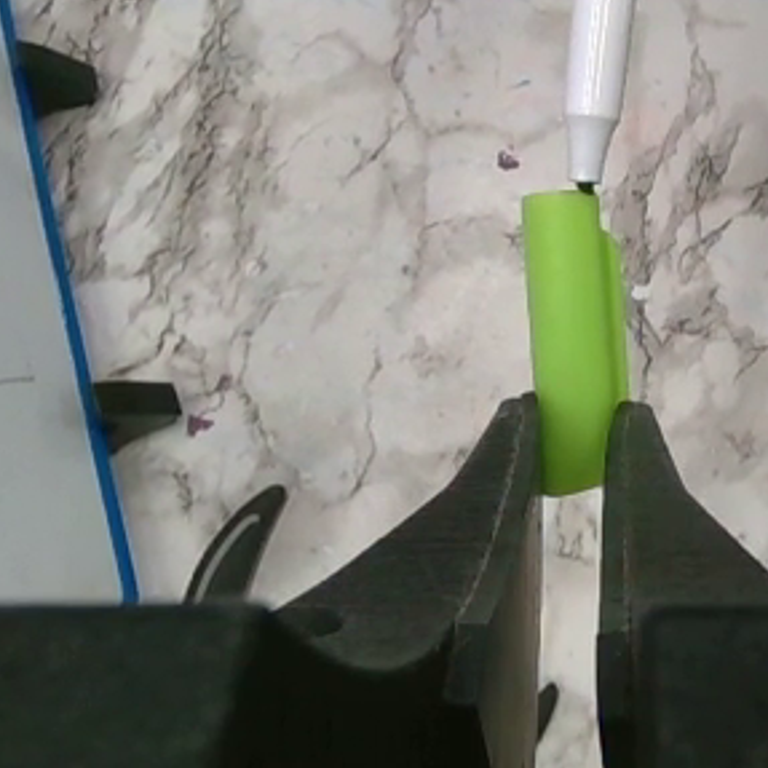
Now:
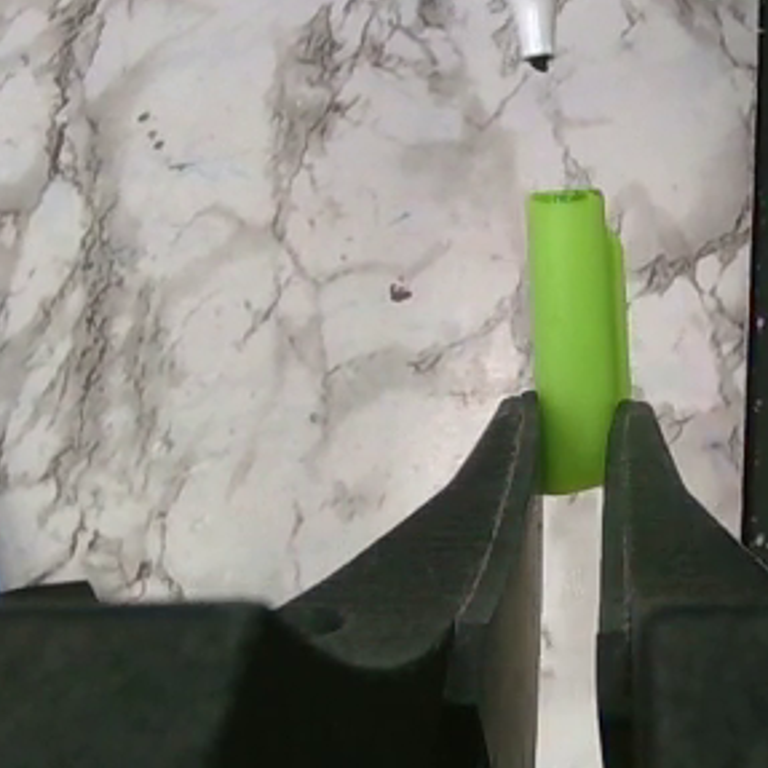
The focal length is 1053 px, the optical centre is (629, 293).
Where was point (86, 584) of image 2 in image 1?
[170, 387]
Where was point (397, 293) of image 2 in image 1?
[505, 160]
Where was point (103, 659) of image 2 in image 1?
on the gripper
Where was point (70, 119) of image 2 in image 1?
out of view
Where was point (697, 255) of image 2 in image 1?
out of view
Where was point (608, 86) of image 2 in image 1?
out of view
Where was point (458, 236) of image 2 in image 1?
hidden
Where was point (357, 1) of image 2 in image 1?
out of view
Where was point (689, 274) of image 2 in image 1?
out of view
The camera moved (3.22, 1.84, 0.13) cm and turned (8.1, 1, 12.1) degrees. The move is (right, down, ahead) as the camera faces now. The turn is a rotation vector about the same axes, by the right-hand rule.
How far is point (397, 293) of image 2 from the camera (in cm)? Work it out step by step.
Same point in image 1: (505, 160)
Lens distortion: small
Without the rotation = (505, 160) rotated by (-8.1, -1, -12.1) degrees = (478, 339)
Disparity in x = 478 − 397 = 81 px
Pixels from centre = 478 − 629 = -151 px
Depth = (focal length × move right − pixels from centre × move ahead) ÷ disparity = (1053 × 3.22 − (-151) × 0.13) ÷ 81 = (3390.66 − (-19.63)) ÷ 81 = 3410.29 ÷ 81 = 42.1 cm
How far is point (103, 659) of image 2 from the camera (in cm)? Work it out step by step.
Same point in image 1: it moves with the camera, so can't triangulate
Depth by eye ≈ 3.4 cm
